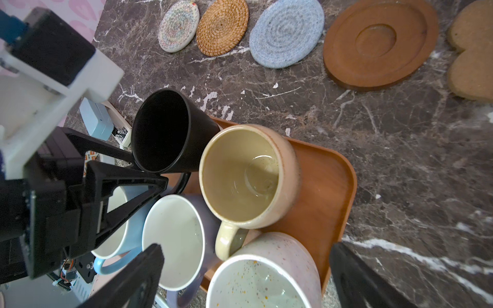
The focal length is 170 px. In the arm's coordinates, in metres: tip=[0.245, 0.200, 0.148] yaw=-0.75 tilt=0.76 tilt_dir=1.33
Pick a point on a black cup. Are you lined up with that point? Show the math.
Black cup: at (173, 130)
Going straight down, the gripper lands at: (288, 215)
Gap right in the image ≈ -0.142 m
Gap up in the image ≈ 0.106 m
Image right, in the arm's axes = (cos(yaw), sin(yaw)) = (cos(-0.75), sin(-0.75)) = (0.732, -0.682)
Image up, in the arm's axes = (-sin(yaw), cos(yaw)) = (0.682, 0.732)
Move = gap right × image right + gap up × image up = -0.142 × (0.732, -0.682) + 0.106 × (0.682, 0.732) = (-0.032, 0.174) m
Goal = tip + move = (0.245, 0.200) + (-0.032, 0.174) = (0.213, 0.374) m
Distance to move = √((-0.032)² + 0.174²) = 0.177 m
Lined up (within 0.02 m)? 0.177 ≥ 0.02, so no
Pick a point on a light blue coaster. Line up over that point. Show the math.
Light blue coaster: at (286, 32)
Going straight down, the gripper lands at: (288, 215)
Gap right in the image ≈ 0.009 m
Gap up in the image ≈ 0.238 m
Image right, in the arm's axes = (cos(yaw), sin(yaw)) = (cos(-0.75), sin(-0.75)) = (0.732, -0.682)
Image up, in the arm's axes = (-sin(yaw), cos(yaw)) = (0.682, 0.732)
Move = gap right × image right + gap up × image up = 0.009 × (0.732, -0.682) + 0.238 × (0.682, 0.732) = (0.169, 0.168) m
Goal = tip + move = (0.245, 0.200) + (0.169, 0.168) = (0.414, 0.368) m
Distance to move = √(0.169² + 0.168²) = 0.238 m
Lined up to begin with (within 0.02 m)? 0.238 ≥ 0.02, so no
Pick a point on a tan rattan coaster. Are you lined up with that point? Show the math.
Tan rattan coaster: at (223, 22)
Going straight down, the gripper lands at: (288, 215)
Gap right in the image ≈ -0.098 m
Gap up in the image ≈ 0.299 m
Image right, in the arm's axes = (cos(yaw), sin(yaw)) = (cos(-0.75), sin(-0.75)) = (0.732, -0.682)
Image up, in the arm's axes = (-sin(yaw), cos(yaw)) = (0.682, 0.732)
Move = gap right × image right + gap up × image up = -0.098 × (0.732, -0.682) + 0.299 × (0.682, 0.732) = (0.132, 0.286) m
Goal = tip + move = (0.245, 0.200) + (0.132, 0.286) = (0.377, 0.486) m
Distance to move = √(0.132² + 0.286²) = 0.315 m
Lined up (within 0.02 m)? 0.315 ≥ 0.02, so no
